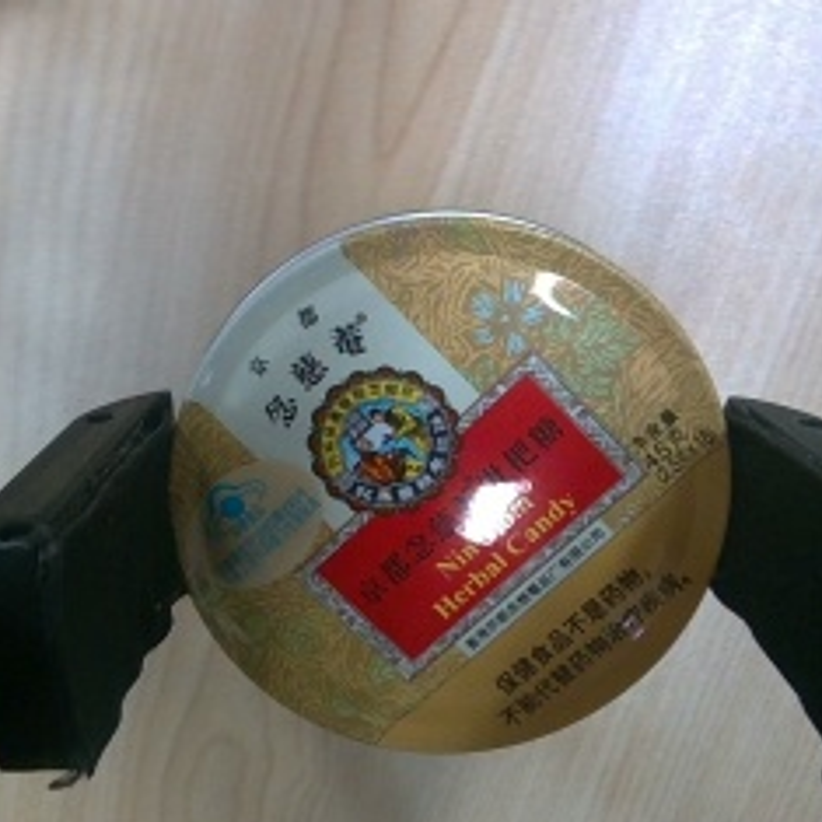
I'd like to know the width of the round tin. Measure in cm. Return JSON.
Answer: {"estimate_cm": 6.6}
What's the camera's distance to the round tin in cm? Return JSON.
Answer: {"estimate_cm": 8.5}
